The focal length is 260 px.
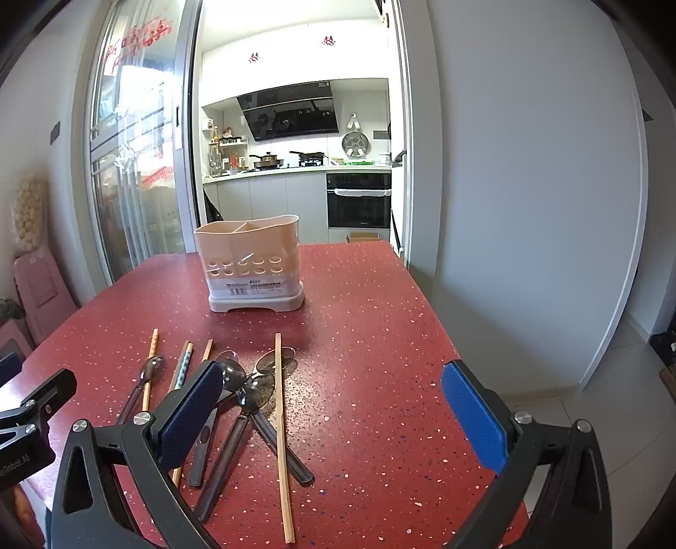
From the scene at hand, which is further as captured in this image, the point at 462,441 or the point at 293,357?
the point at 293,357

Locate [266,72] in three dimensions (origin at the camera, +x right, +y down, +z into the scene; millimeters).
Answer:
(-565, -1886, 1640)

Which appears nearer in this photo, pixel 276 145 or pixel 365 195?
pixel 365 195

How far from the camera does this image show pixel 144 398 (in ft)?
0.693

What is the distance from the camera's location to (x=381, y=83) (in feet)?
5.559

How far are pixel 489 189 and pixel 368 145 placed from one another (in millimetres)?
2036

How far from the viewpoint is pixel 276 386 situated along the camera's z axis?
0.768ft

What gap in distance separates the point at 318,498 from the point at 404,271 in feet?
1.448

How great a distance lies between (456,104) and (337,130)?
2.078m

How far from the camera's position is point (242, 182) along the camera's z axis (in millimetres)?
2048

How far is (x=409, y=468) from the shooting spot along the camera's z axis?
0.527ft

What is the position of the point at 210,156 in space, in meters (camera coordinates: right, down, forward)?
(-1.225, -1.332, 2.185)

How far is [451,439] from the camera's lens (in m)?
0.178

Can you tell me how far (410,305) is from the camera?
0.387 meters

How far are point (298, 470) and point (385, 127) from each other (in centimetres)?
257.5

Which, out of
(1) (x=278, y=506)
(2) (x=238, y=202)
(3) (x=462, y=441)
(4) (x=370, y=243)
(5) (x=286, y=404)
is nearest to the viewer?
(1) (x=278, y=506)

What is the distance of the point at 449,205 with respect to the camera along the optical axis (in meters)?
0.511

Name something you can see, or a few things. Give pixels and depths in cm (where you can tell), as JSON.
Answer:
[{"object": "sliding glass door", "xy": [135, 169]}, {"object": "crossed spoon handles", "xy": [257, 417], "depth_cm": 20.5}]
